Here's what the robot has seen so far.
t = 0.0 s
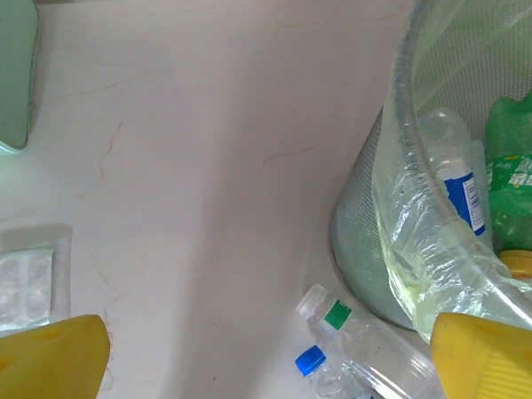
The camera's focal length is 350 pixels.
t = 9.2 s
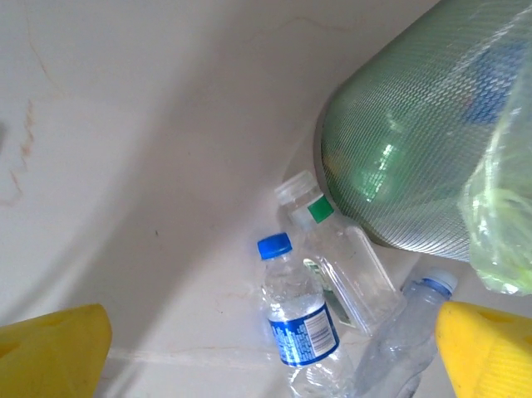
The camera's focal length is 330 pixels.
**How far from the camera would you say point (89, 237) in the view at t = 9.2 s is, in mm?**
274 mm

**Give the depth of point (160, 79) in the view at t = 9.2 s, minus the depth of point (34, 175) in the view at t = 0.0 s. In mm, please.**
-146 mm

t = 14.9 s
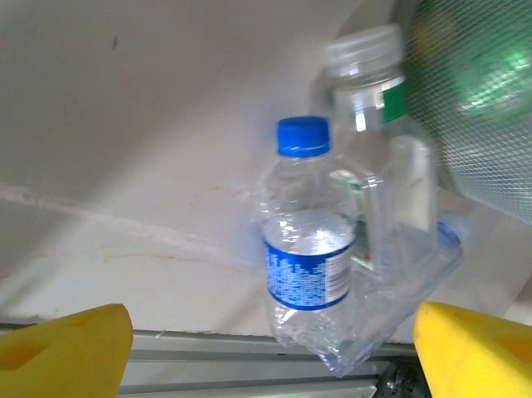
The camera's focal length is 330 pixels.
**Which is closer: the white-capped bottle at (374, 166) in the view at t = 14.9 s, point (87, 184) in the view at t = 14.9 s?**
Point (87, 184) in the view at t = 14.9 s

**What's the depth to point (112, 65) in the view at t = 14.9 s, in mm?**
144 mm

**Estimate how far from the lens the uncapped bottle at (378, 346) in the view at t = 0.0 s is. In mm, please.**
354 mm

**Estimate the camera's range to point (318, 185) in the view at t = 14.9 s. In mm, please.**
199 mm

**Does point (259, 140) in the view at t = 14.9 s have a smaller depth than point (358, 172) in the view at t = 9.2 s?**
Yes

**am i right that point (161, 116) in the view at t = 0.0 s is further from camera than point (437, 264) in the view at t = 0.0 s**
Yes

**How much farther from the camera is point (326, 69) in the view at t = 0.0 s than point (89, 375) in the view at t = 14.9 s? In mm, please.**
443 mm

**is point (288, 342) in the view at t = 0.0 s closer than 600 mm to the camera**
Yes

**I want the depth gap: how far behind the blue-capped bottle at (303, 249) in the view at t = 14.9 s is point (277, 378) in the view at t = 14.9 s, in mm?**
129 mm

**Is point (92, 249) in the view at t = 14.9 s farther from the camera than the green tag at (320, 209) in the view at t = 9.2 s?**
No

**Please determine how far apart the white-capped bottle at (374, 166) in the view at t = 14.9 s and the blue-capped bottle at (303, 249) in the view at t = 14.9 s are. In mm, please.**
69 mm

